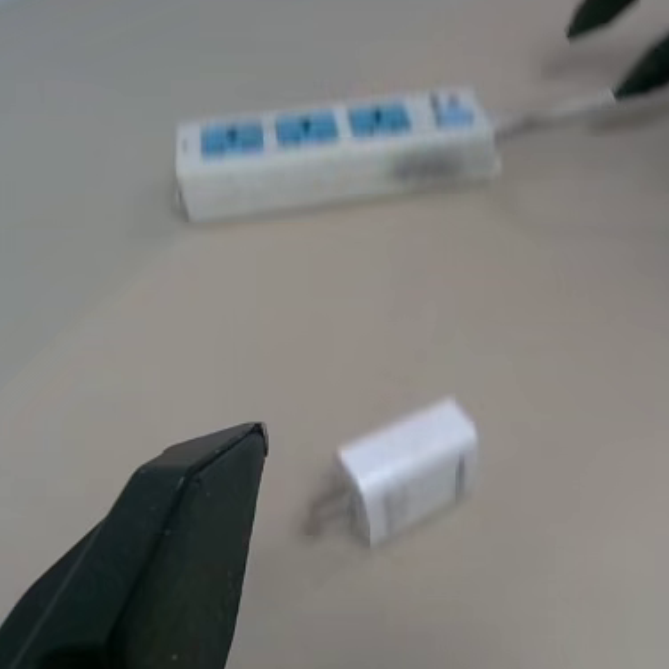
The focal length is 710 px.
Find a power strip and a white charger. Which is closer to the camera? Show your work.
Power strip: at (401, 143), depth: about 36.8 cm
White charger: at (410, 472), depth: about 22.8 cm
Compare the depths: 22.8 < 36.8
Closer to the camera: white charger
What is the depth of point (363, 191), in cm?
38.1
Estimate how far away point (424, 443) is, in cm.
23.1
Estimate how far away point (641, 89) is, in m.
0.396
